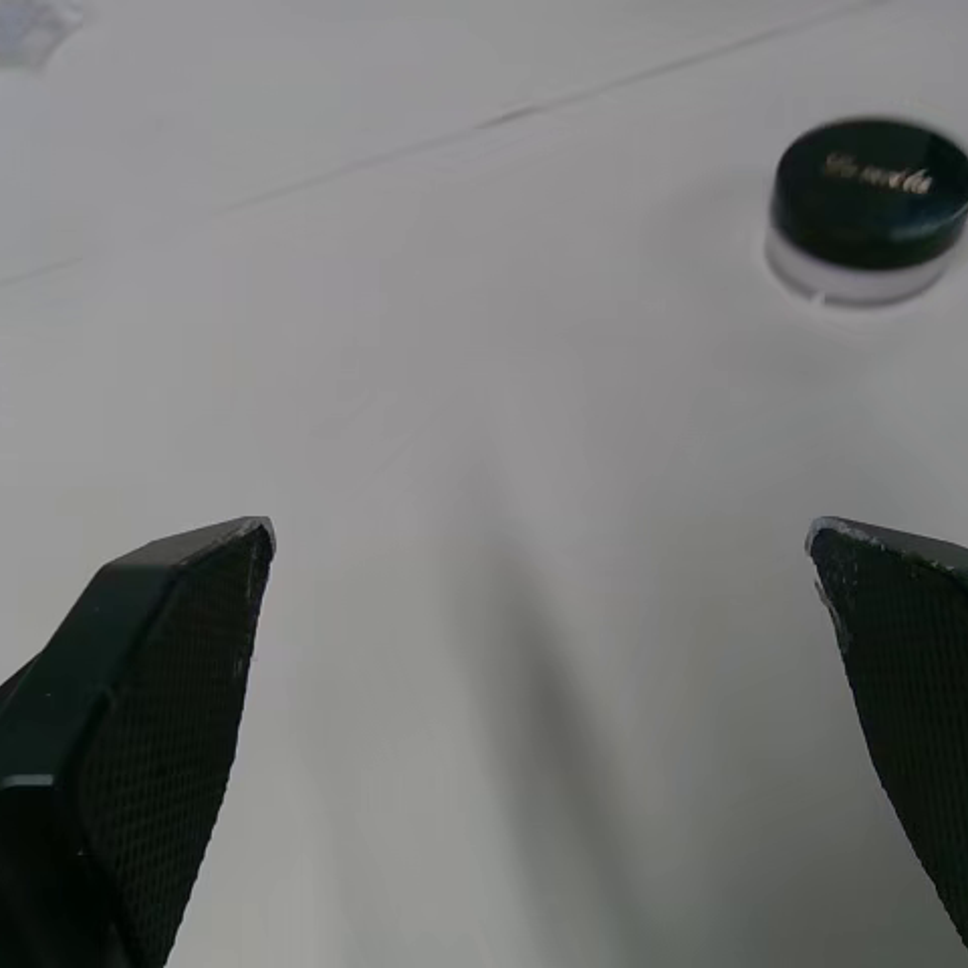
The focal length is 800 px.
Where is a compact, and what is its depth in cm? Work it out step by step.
Position in the image: (876, 192)
Edge pixels: (772, 198), (964, 225)
Span in pixels = √((964 − 772)² + (225 − 198)²) = 194 px
Physical span ≈ 5.2 cm
Distance from the camera = focal length × physical span ÷ span in pixels = 800 × 5.2 ÷ 194 = 21.4 cm
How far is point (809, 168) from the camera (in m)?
0.235
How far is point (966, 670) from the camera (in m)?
0.070
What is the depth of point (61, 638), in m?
0.065
